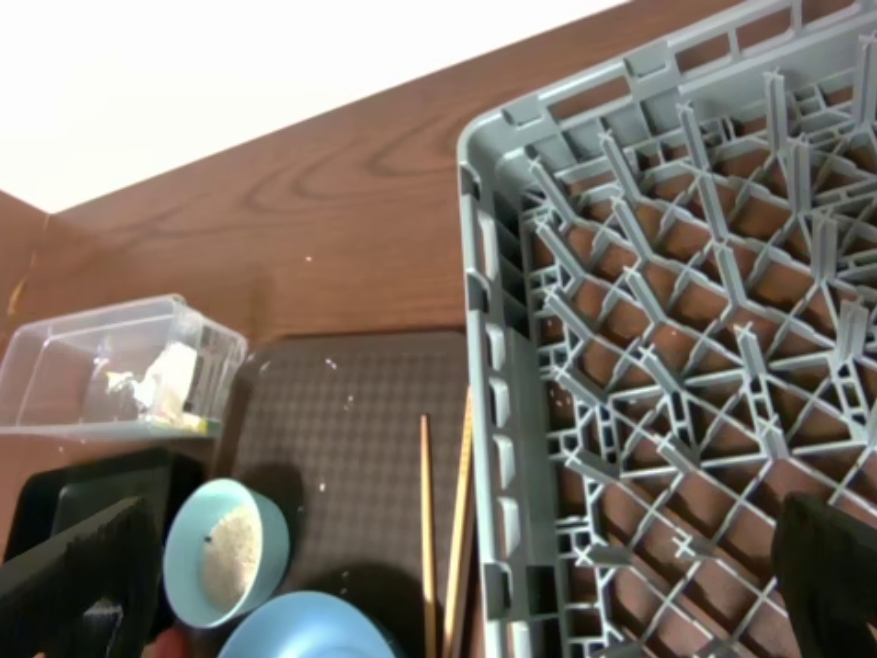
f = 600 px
Prompt: Does the blue bowl at (311, 627) appear on the right-hand side relative to the gripper? True or false?
Response: False

Prompt: How far must the jaws travel forward to reach the level of the blue bowl at (311, 627)? Round it.
Response: 10 inches along the approach axis.

Prompt: Hand frame: the blue bowl at (311, 627)'s up/down offset from the tool axis? Round it.
Response: I'd say 13 inches down.

